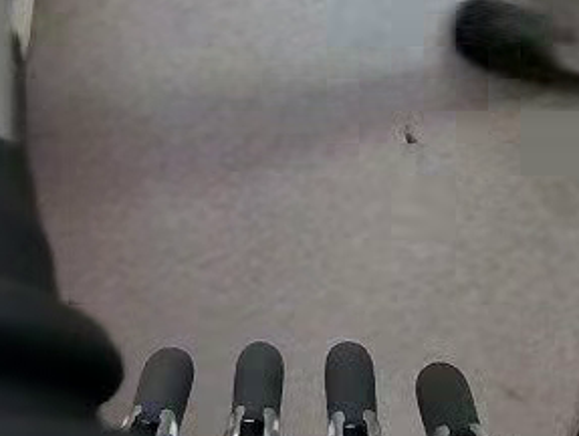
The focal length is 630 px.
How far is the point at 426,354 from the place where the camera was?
0.583 m

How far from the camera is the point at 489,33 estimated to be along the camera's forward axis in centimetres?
53.6

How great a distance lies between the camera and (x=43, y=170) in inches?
22.97

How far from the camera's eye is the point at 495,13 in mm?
533
